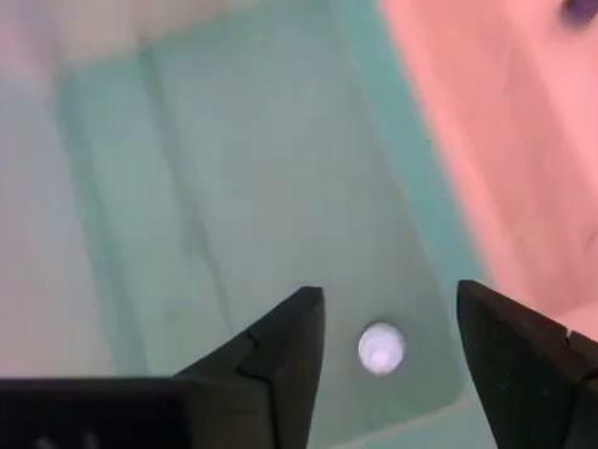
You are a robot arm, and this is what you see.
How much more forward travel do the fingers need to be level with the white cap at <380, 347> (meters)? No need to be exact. Looks like 0.04 m.
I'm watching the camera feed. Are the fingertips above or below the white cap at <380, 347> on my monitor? In the picture, the fingertips are above the white cap at <380, 347>.
